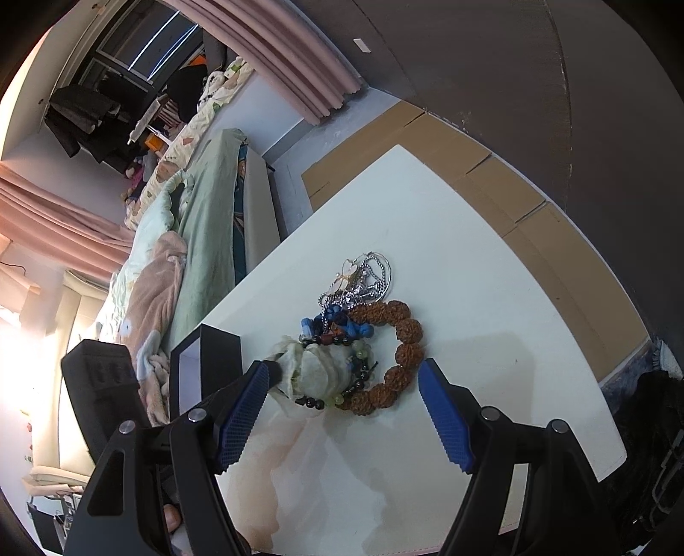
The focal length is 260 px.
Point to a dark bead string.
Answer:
[359, 377]

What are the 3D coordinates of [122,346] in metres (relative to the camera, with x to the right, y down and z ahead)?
(-0.200, 0.048, 0.174)

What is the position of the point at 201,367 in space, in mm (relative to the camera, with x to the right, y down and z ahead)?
(-156, 82, 254)

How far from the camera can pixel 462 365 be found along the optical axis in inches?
6.30

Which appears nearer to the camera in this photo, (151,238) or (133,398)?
(133,398)

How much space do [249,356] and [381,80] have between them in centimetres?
147.9

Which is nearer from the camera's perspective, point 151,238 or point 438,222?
point 438,222

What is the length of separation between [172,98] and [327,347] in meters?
2.115

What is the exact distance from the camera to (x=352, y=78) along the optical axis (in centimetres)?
119.1

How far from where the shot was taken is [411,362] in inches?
6.84

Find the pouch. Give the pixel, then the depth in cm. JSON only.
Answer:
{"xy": [316, 372], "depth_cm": 17.0}

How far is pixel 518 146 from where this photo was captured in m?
0.509

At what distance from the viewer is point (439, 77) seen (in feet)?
1.928

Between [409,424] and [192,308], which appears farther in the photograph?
[192,308]

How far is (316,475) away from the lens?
19.2 centimetres

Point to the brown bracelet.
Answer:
(406,338)

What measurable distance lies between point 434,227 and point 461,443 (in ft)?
0.599

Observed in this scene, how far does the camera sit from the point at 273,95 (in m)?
1.247

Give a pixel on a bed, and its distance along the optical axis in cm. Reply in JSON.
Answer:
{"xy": [201, 223], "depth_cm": 67.4}

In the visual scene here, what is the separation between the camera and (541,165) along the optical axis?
1.534ft

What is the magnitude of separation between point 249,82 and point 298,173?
2.338 ft
